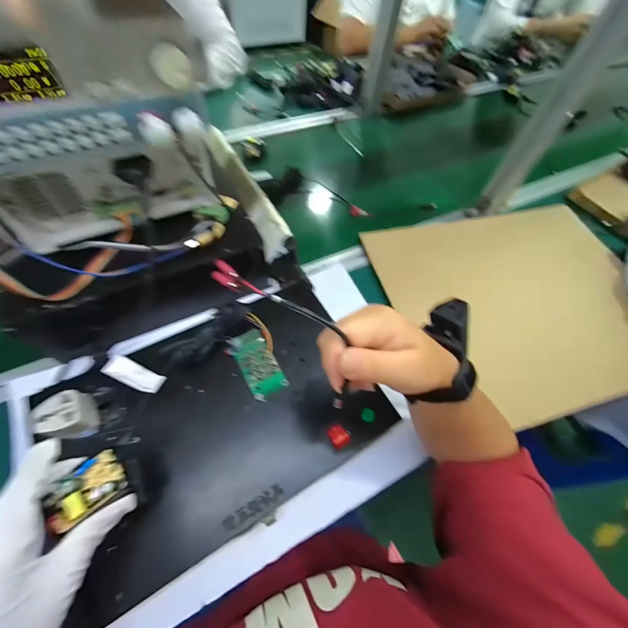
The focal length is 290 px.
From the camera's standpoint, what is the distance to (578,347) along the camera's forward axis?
556 mm

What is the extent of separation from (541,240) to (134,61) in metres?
0.769

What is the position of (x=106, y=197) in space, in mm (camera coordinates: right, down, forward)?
(-235, -132, 329)

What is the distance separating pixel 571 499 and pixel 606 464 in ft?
0.879

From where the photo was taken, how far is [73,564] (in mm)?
202

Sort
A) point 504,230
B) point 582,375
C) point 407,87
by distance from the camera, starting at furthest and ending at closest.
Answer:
1. point 407,87
2. point 504,230
3. point 582,375

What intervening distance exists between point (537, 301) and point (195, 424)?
2.346 ft

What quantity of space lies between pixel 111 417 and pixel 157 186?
10.67 inches

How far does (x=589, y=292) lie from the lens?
54.0 centimetres

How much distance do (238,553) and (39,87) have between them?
1.507 feet

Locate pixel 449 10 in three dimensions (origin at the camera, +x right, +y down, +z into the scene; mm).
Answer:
(564, -1261, 1207)

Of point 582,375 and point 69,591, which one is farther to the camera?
point 582,375

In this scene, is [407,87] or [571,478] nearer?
[407,87]

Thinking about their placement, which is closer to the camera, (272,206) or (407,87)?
(272,206)

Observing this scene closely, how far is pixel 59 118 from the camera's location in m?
0.240

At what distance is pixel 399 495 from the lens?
2.342ft

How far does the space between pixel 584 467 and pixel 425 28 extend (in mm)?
1717

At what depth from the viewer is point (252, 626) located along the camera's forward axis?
25.0cm

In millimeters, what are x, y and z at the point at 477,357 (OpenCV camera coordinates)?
(457, 123, 812)

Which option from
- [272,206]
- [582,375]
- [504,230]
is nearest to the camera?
[272,206]

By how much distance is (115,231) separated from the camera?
0.348m

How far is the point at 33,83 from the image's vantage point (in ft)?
0.724

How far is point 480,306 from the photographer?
2.613ft
